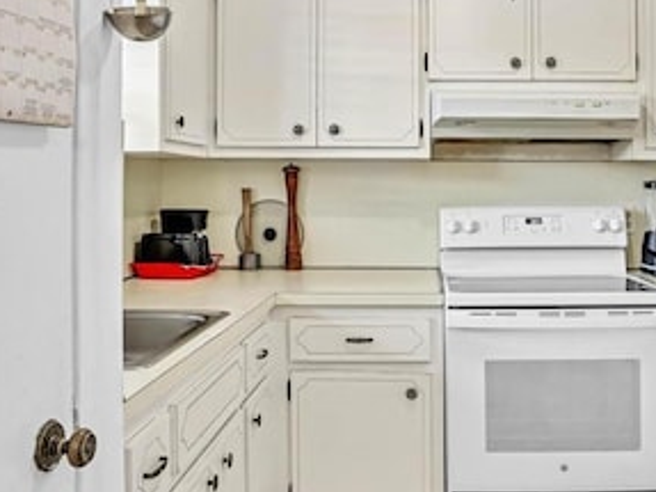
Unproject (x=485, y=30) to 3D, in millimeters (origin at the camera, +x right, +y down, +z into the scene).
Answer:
(620, -841, 2896)

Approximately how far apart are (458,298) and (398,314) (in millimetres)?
227

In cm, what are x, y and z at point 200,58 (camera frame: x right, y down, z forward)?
(-46, -70, 287)

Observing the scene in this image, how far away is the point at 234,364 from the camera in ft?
6.90

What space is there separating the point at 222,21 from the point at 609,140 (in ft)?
5.33

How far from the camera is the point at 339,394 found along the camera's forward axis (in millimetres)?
2674

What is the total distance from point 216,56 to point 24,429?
7.93 ft

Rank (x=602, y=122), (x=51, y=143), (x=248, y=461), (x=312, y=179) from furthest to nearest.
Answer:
(x=312, y=179) → (x=602, y=122) → (x=248, y=461) → (x=51, y=143)

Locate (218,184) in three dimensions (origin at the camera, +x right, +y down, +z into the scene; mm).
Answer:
(-449, -265, 3302)

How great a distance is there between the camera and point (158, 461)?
4.89 ft

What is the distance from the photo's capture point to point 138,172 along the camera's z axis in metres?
3.07

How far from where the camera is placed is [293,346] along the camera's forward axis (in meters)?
2.67

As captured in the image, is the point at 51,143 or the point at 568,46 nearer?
the point at 51,143

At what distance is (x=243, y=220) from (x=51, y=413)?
2.51 meters

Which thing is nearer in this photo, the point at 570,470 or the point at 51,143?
the point at 51,143

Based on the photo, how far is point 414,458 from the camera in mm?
2639

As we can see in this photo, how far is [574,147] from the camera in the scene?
10.1 feet

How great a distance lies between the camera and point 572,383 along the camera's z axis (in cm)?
245

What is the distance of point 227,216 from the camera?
332cm

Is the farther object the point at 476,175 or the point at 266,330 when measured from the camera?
the point at 476,175

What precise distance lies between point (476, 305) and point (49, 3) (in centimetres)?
193

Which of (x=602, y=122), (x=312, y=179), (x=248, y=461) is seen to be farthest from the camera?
(x=312, y=179)

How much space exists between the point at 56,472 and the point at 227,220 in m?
2.52
